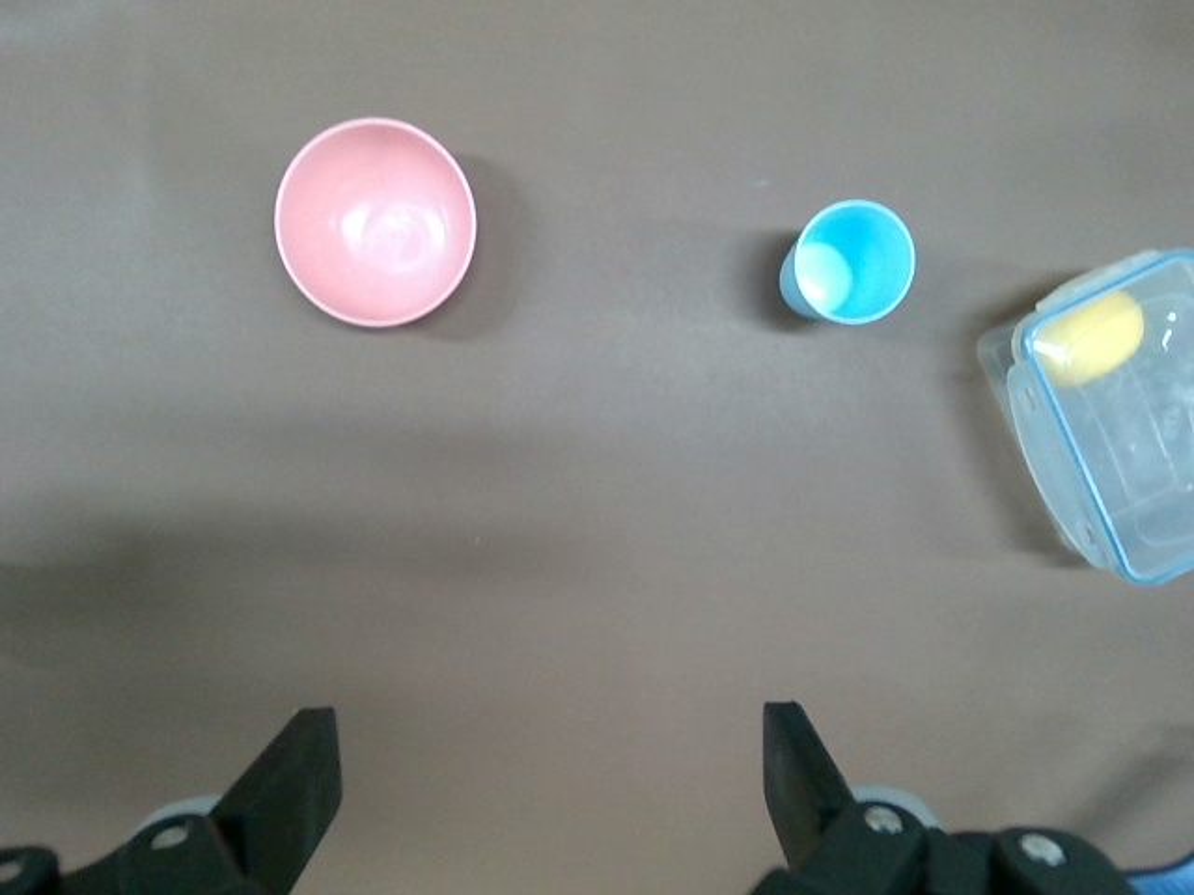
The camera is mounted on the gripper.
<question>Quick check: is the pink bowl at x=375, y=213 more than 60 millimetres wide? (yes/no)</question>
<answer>Yes</answer>
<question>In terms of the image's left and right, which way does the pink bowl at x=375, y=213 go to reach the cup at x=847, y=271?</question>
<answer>Right</answer>
